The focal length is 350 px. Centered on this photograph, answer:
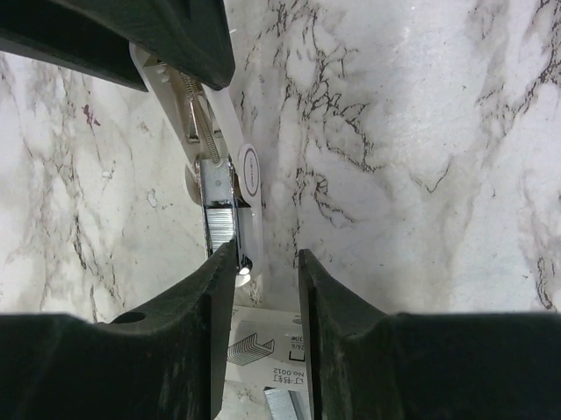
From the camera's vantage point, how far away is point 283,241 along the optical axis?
0.164 metres

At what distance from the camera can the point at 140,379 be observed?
54 millimetres

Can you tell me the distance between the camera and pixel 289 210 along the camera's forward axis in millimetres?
163

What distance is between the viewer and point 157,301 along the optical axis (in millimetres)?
90

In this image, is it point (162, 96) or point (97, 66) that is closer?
point (97, 66)

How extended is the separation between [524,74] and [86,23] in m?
0.158

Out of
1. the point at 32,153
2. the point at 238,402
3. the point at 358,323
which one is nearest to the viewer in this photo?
the point at 358,323

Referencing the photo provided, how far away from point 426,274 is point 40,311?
0.219 metres

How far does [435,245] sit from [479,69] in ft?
0.248

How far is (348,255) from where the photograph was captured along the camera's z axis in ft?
0.517

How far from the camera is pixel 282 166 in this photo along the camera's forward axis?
163 mm

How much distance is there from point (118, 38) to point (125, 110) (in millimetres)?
83

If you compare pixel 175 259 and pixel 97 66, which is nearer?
pixel 97 66

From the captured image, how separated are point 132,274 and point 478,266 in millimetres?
169

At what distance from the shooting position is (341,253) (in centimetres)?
15.8

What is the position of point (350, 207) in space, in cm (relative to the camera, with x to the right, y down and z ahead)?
(3.2, -0.1, 15.6)

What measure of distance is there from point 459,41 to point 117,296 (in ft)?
0.682

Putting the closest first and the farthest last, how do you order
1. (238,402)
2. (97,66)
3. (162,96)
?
(97,66), (162,96), (238,402)

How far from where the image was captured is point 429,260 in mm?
149

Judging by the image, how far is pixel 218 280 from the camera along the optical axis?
0.107 m

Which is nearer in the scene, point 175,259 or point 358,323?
point 358,323

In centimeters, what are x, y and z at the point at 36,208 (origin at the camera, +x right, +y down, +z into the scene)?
(-14.1, -0.1, 19.8)

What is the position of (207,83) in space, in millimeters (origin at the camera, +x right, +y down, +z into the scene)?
(-23, -41, 111)
